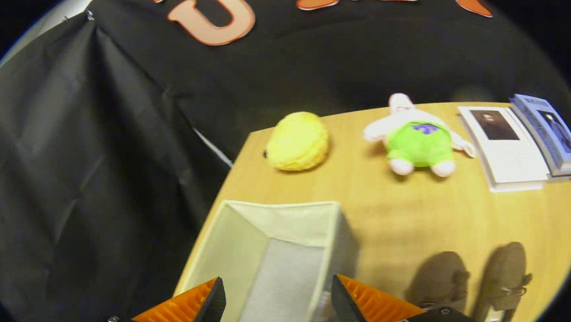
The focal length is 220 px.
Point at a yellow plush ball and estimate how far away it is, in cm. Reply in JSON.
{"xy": [298, 141], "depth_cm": 46.2}
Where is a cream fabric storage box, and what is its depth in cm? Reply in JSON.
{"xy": [276, 275], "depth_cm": 37.4}
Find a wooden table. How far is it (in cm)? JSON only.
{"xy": [416, 221], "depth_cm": 31.7}
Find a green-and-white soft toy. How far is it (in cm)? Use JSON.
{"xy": [418, 141], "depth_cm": 30.2}
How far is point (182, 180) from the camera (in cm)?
89.7
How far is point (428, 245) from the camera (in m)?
0.28
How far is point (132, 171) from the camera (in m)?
0.67
